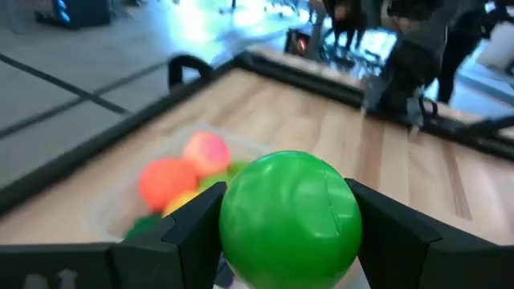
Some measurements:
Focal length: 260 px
If the pale pink-orange toy peach at x=206, y=152 stays put and the green ball at x=291, y=223 is nudged so they separate, which way is the green ball at x=291, y=223 nudged, right or left, as the camera sees it?
right
If the image were flipped so that left becomes right, which side of the pale pink-orange toy peach at x=206, y=152 would the green ball at x=291, y=223 be on, right or left?
left
To make 'the pale pink-orange toy peach at x=206, y=152 is ___ the camera than the green ball at x=291, y=223' false, which would you put in the blank, farther from or closer to?
closer to
